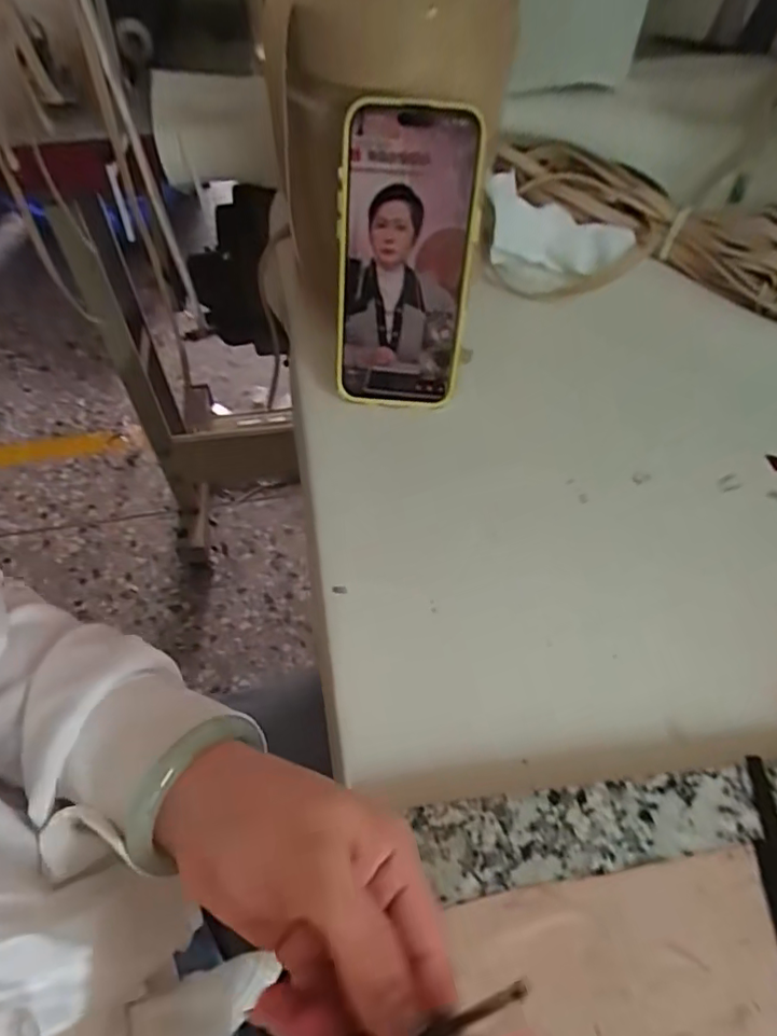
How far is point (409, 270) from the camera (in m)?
0.362
